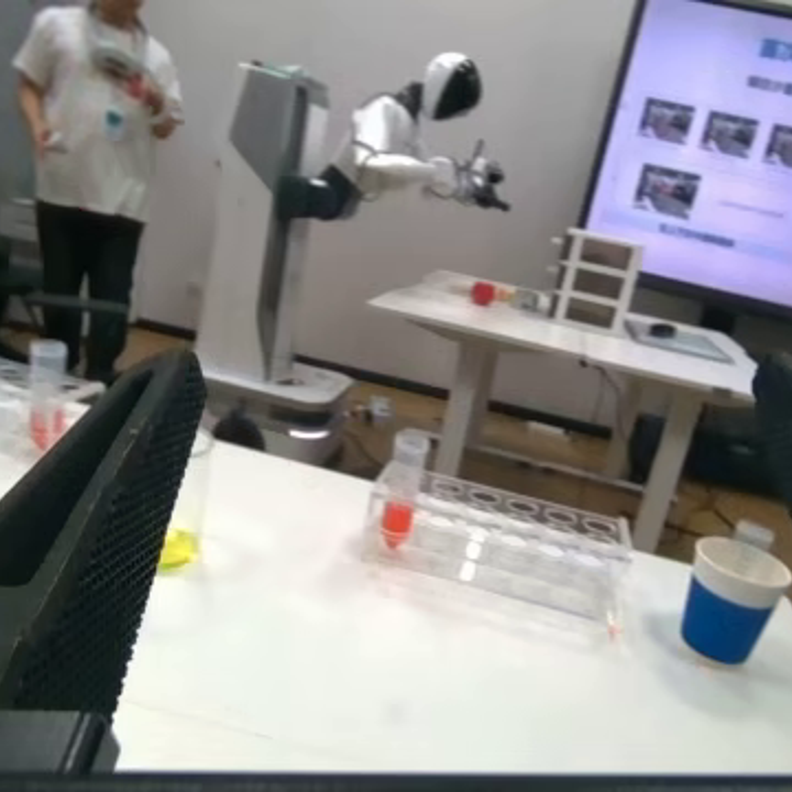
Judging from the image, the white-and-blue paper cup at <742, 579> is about 10.3 cm long.
